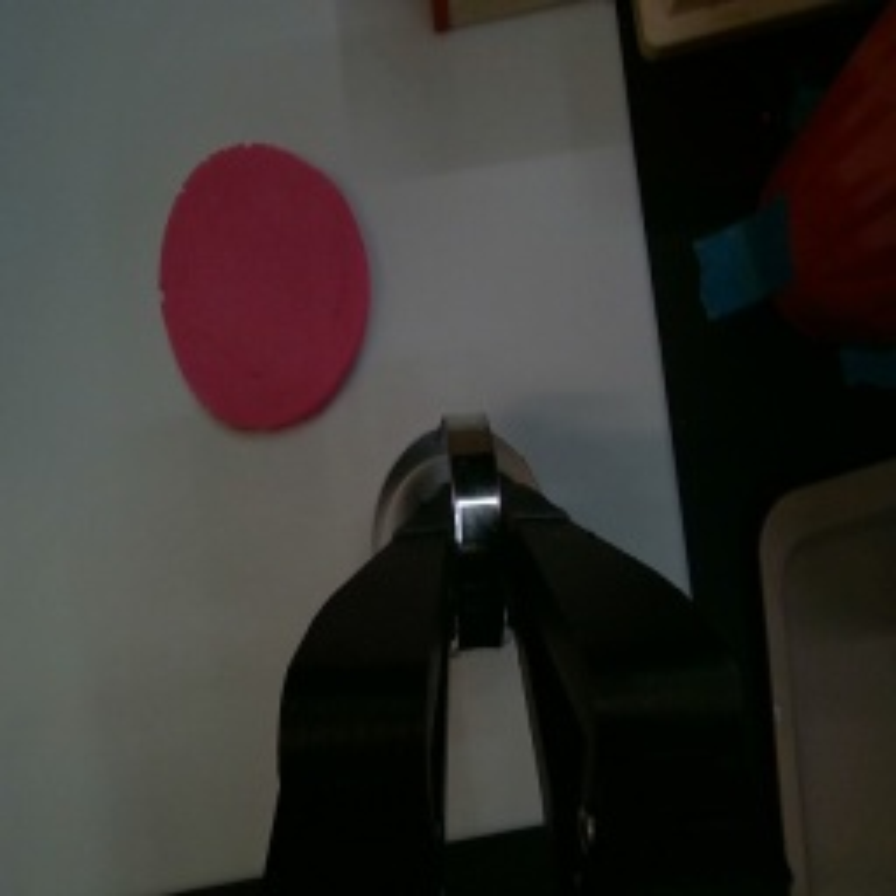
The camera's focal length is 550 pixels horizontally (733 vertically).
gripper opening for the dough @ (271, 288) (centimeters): 8.1
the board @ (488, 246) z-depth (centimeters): 21.3
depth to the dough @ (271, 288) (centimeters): 20.6
